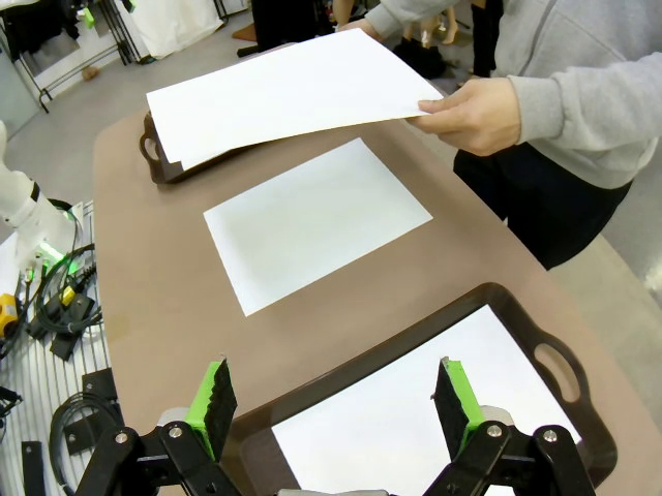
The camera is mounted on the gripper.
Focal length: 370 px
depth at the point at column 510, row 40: 457 mm.
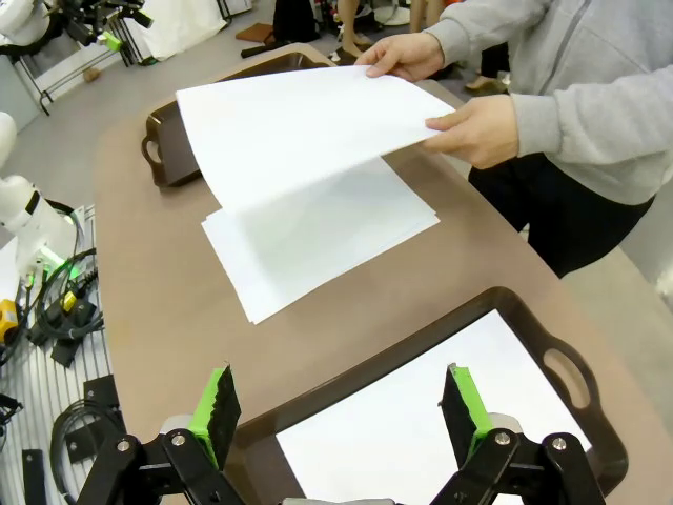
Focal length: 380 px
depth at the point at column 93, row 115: 2704 mm.
